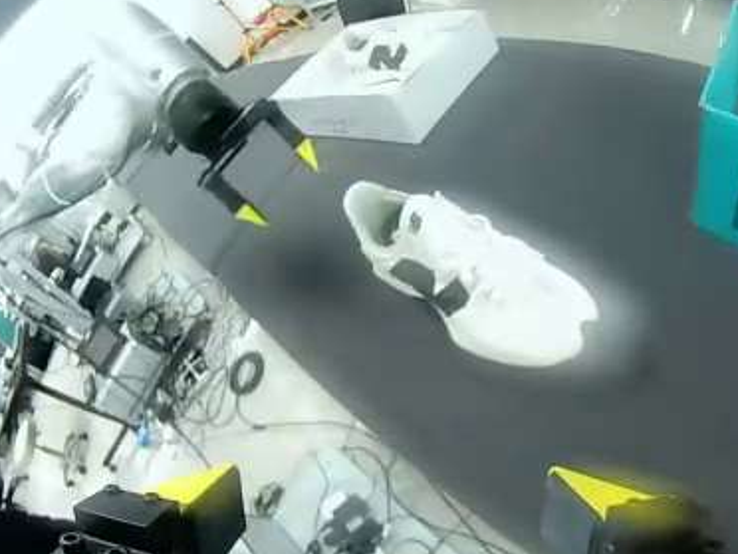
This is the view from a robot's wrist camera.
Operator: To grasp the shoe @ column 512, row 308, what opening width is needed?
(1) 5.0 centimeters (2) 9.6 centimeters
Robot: (2) 9.6 centimeters
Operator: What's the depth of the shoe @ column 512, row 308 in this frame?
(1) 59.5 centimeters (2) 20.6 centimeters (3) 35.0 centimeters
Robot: (3) 35.0 centimeters
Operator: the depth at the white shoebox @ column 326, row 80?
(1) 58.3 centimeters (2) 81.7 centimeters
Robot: (2) 81.7 centimeters
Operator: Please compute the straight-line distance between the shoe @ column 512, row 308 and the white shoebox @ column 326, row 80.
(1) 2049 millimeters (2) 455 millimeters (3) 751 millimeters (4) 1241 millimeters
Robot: (3) 751 millimeters
